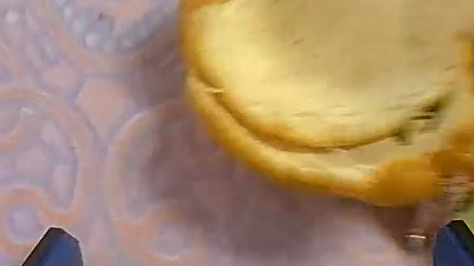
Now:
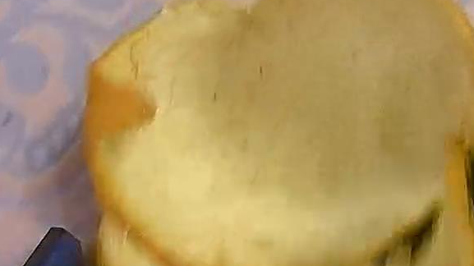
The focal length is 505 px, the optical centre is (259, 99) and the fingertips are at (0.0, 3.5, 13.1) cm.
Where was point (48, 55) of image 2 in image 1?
out of view
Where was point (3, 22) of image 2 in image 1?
out of view
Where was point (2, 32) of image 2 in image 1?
out of view
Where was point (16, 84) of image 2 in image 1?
out of view
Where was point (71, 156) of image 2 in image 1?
[157, 42]
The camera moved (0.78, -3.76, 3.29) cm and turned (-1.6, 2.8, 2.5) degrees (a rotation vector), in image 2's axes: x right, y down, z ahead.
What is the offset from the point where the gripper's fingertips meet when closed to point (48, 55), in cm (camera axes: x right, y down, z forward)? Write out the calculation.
Same point in image 1: out of view, so can't triangulate
Depth by eye ≈ 15.2 cm
Right of the camera ≈ -6.8 cm
Down from the camera ≈ -1.4 cm
From the fingertips = (right, down, depth) - fingertips = (-6.8, -1.4, 15.2) - (0.0, 3.5, 13.1) = (-6.8, -4.9, 2.1) cm
Is that point where the fingertips would close? no
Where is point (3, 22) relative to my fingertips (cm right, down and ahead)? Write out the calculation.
Same point in image 1: out of view, so can't triangulate
Depth by eye ≈ 15.3 cm
Right of the camera ≈ -8.6 cm
Down from the camera ≈ -2.6 cm
From the fingertips = (right, down, depth) - fingertips = (-8.6, -2.6, 15.3) - (0.0, 3.5, 13.1) = (-8.6, -6.1, 2.2) cm
Is that point where the fingertips would close? no
